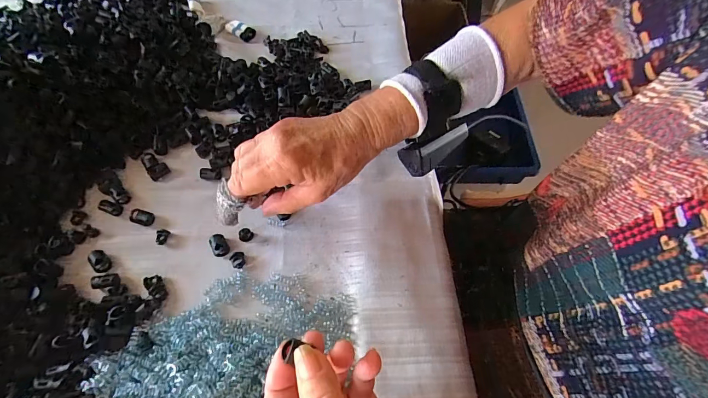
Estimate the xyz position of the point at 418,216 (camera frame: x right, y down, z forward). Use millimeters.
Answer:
(61, 16, 340)

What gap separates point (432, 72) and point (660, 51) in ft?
0.482

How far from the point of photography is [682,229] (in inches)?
7.49

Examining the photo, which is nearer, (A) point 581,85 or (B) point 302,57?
(A) point 581,85

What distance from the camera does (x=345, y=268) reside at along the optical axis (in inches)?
12.50

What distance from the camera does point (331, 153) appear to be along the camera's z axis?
27.7cm

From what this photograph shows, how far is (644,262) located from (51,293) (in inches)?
16.89

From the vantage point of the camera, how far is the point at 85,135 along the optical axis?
0.364 m

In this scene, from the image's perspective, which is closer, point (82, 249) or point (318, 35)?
point (82, 249)

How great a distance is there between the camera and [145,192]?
0.362m

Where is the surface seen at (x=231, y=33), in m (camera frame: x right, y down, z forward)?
(-0.165, -0.222, 0.478)

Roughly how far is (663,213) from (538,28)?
16.2 cm

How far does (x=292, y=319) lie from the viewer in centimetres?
29.2

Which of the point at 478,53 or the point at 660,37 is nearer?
the point at 660,37

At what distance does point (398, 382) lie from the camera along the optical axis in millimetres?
266

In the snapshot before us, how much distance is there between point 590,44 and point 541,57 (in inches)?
1.51

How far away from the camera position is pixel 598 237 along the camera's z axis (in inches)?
9.49

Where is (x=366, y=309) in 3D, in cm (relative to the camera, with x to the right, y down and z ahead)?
(1.0, 9.1, 29.4)

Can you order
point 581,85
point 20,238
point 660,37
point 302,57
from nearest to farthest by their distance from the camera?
point 660,37
point 581,85
point 20,238
point 302,57

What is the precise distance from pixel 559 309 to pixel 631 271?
69 millimetres

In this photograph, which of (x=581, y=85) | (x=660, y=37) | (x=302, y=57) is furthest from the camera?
(x=302, y=57)

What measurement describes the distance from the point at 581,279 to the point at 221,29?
49.8cm

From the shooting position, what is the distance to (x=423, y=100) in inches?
11.46
